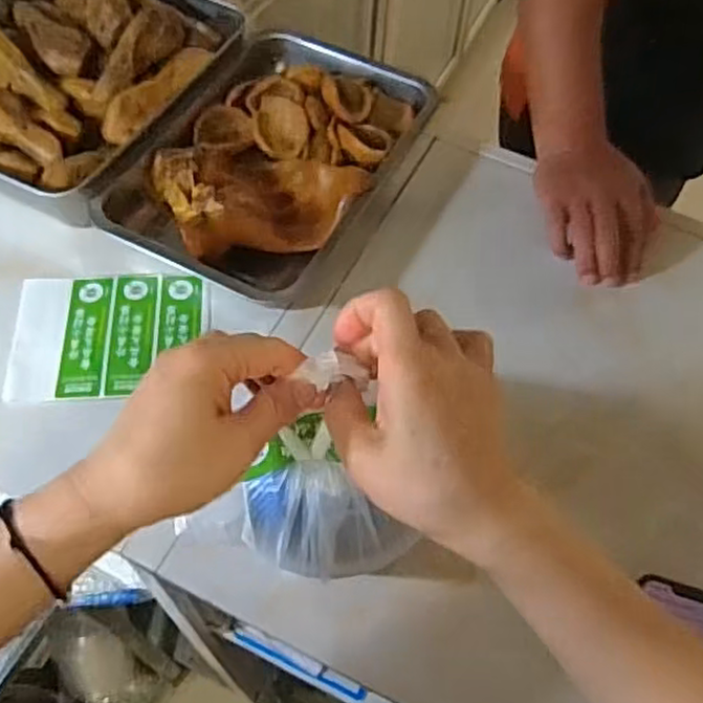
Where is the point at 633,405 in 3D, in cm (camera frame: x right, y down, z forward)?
(23.1, 4.5, 59.0)

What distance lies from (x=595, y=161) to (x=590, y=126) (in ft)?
0.119

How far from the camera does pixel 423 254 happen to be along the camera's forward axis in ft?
2.122

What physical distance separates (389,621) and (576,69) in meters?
0.498

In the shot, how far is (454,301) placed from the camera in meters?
0.625

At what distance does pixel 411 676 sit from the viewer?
0.469 meters

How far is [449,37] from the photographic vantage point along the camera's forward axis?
1866 millimetres

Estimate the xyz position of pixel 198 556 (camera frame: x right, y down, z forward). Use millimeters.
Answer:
(-107, 145, 506)

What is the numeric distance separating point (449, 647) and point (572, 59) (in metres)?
0.510

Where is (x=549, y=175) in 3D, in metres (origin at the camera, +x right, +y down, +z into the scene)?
(0.180, -0.158, 0.664)

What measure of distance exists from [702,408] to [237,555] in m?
0.385

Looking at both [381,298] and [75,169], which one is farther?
[75,169]

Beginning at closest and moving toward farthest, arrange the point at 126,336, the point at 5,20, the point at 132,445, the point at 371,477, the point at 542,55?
the point at 132,445 < the point at 371,477 < the point at 126,336 < the point at 542,55 < the point at 5,20

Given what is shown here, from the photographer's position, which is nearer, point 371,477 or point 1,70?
point 371,477

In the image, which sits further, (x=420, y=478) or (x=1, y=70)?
(x=1, y=70)

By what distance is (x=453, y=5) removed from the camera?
1.802 meters

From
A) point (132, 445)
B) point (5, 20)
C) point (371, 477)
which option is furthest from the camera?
point (5, 20)

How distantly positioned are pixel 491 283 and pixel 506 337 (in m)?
0.050

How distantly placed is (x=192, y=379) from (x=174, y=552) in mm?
239

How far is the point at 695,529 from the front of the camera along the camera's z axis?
540 mm

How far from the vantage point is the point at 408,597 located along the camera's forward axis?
0.485 meters

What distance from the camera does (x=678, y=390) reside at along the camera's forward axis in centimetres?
59.5

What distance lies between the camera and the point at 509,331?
619 millimetres
